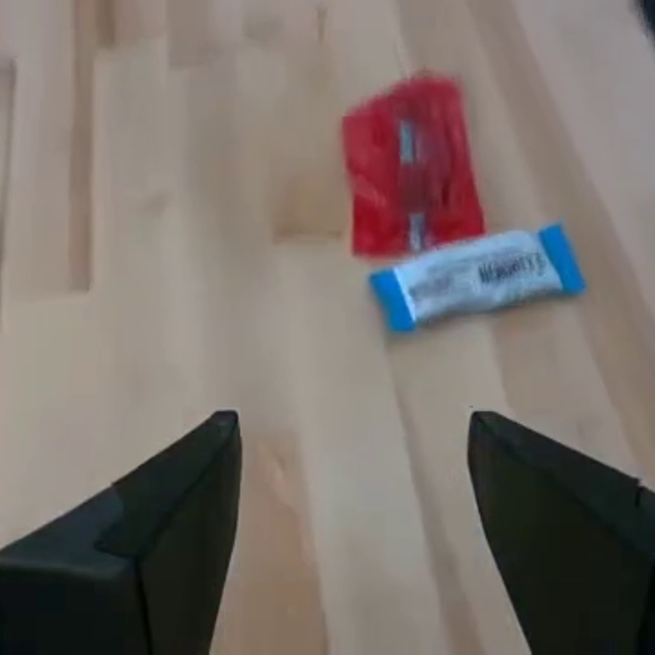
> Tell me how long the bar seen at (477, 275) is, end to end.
9.4 cm
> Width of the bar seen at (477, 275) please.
3.3 cm
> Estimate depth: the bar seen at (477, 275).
26.3 cm
